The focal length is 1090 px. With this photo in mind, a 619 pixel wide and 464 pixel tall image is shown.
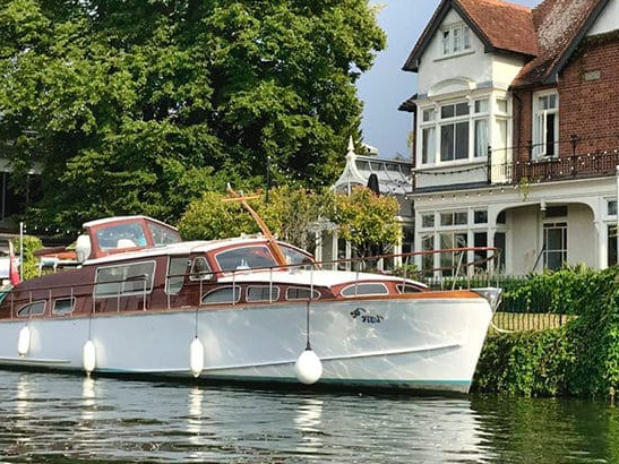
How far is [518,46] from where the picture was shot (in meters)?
33.7

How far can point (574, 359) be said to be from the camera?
19.3 metres

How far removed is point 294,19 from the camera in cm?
3823

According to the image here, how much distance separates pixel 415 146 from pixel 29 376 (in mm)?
16216

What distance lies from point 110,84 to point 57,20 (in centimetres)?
540

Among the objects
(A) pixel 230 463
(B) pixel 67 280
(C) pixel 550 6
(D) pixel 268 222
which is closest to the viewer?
(A) pixel 230 463

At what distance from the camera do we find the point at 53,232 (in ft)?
139

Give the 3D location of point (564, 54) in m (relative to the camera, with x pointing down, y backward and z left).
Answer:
(-5.13, -31.70, -7.37)

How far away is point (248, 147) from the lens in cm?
4007

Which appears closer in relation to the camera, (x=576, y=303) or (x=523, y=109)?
(x=576, y=303)

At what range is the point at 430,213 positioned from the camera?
34.8 meters

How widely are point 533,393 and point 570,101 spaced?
14.4m

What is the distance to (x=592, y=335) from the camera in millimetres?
19225

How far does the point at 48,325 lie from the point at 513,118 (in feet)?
51.6

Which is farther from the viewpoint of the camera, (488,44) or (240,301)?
(488,44)

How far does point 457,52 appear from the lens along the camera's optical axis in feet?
112

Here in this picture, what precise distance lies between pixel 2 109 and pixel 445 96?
15416 mm

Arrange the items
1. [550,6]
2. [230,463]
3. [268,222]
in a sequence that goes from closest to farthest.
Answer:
[230,463], [268,222], [550,6]

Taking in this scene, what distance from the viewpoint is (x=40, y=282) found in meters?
26.2

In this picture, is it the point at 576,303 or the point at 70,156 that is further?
the point at 70,156

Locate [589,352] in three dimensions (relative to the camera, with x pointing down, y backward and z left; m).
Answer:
(2.09, -19.02, -4.86)

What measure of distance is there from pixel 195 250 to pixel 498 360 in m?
6.36

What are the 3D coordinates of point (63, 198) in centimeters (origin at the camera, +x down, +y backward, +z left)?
(-121, -3942, 891)
